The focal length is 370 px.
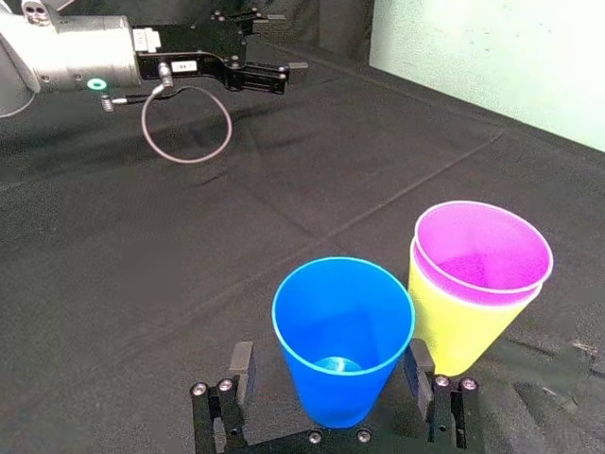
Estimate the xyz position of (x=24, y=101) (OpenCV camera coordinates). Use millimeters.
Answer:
(-239, -111, 313)

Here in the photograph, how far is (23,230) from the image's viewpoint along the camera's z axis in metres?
0.334

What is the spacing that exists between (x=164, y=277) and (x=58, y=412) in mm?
109

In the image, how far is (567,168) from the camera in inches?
15.47

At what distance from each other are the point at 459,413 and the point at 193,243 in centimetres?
24.3

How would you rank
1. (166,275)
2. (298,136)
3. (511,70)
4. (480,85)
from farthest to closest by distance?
(480,85), (511,70), (298,136), (166,275)

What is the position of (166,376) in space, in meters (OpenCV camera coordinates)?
(-0.087, 0.090, 0.231)

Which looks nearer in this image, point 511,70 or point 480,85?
point 511,70

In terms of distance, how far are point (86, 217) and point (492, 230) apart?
0.341m

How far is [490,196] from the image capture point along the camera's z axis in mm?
361

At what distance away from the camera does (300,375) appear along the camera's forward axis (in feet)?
0.548

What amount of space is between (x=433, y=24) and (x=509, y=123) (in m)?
0.454

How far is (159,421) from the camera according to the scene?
0.211 m

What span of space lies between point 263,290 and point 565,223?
274 mm

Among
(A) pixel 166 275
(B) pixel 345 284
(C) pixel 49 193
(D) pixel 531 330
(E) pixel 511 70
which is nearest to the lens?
(B) pixel 345 284

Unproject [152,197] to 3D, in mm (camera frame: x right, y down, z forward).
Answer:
(-152, -36, 369)

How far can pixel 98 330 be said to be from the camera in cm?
25.6

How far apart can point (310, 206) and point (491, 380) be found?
20.4cm

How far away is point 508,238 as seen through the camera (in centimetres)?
19.8

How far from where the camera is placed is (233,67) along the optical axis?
0.325 m

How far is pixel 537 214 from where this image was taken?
1.117ft

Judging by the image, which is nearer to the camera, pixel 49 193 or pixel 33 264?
pixel 33 264

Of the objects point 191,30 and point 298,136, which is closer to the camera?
point 191,30
